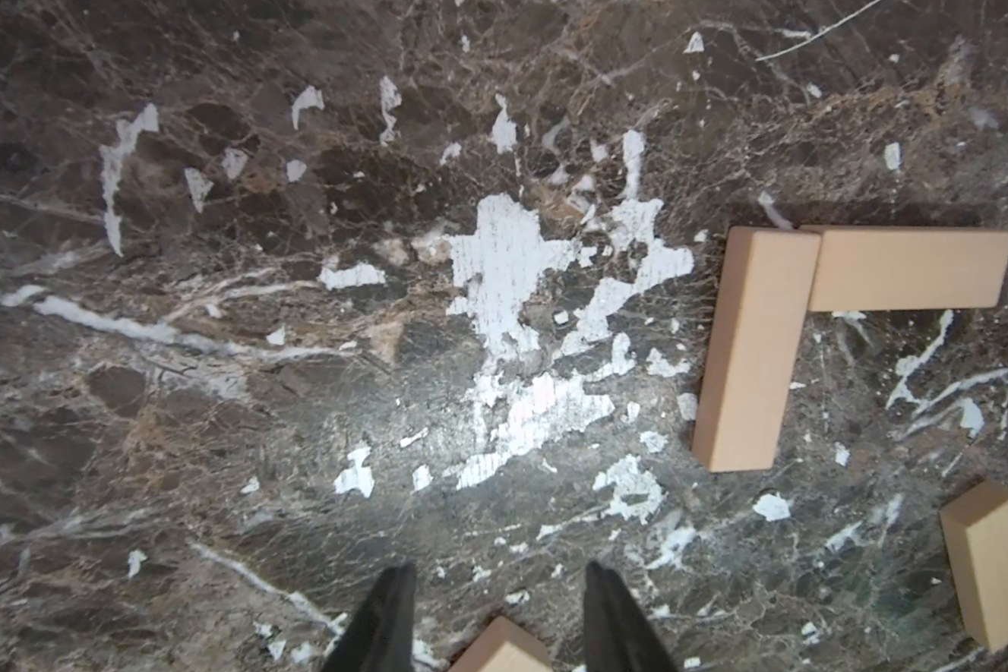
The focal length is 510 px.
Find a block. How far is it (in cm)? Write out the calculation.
Pixel: (767, 272)
Opposite edges: (733, 470), (775, 230)
Span in the image = sqrt((775 - 733)^2 + (470 - 230)^2) = 244 px
Real span ≈ 8.8 cm
Depth = focal length * real span / span in the image = 510 * 8.8 / 244 = 18.4 cm
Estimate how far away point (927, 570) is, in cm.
26.3
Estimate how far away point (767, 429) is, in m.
0.202
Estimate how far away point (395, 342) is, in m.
0.178
